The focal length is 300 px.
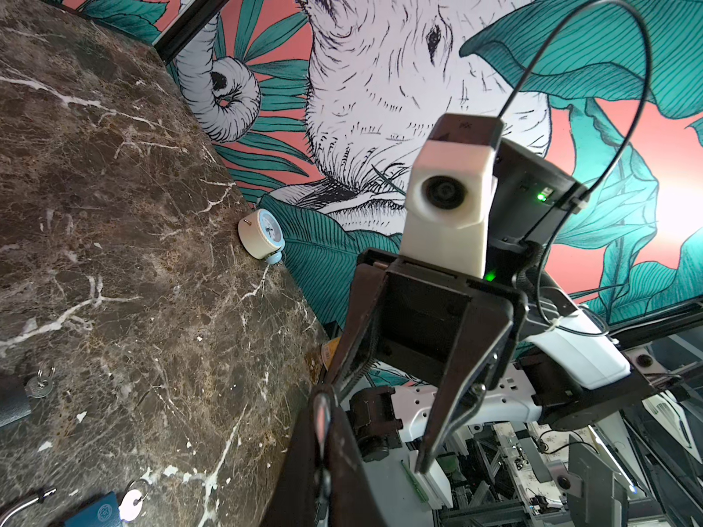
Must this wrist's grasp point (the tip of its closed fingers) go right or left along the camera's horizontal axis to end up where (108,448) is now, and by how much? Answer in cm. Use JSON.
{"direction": "left", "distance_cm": 20.2}

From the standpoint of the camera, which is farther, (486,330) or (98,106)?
(98,106)

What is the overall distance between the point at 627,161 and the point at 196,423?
82.1 centimetres

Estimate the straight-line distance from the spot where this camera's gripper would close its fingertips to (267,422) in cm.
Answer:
39.2

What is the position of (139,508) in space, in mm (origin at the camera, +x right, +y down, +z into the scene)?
(-184, 198, 242)

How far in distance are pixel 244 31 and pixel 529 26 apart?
1.799 feet

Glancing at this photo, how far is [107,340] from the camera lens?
0.273 metres

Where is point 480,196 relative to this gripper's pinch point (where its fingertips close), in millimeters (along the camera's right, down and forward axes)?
(66, -75, 38)

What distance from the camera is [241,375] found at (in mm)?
419

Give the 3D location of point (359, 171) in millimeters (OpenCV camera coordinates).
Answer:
(13, -194, 667)

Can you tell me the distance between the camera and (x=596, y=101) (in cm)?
57.9

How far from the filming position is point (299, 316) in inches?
25.23

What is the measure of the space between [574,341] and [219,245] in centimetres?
49.2

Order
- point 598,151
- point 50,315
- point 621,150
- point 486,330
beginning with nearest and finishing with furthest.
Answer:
point 486,330 < point 50,315 < point 621,150 < point 598,151

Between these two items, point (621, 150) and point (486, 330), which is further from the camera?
point (621, 150)

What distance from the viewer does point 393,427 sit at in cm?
44.1

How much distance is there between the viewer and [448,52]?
1.894 ft

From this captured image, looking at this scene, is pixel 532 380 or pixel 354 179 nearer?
pixel 532 380

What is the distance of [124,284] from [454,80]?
0.642 m

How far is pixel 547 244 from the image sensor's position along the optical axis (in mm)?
249

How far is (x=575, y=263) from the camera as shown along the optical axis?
0.690m

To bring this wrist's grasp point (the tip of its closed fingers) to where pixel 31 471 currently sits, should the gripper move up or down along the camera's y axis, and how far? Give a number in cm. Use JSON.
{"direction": "down", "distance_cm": 9.5}

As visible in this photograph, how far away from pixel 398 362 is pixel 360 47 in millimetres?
605

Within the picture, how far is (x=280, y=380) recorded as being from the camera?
0.493 meters

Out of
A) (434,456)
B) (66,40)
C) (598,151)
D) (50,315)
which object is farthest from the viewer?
(598,151)

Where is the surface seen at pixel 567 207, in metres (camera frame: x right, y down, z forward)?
(0.149, -0.037, 0.225)
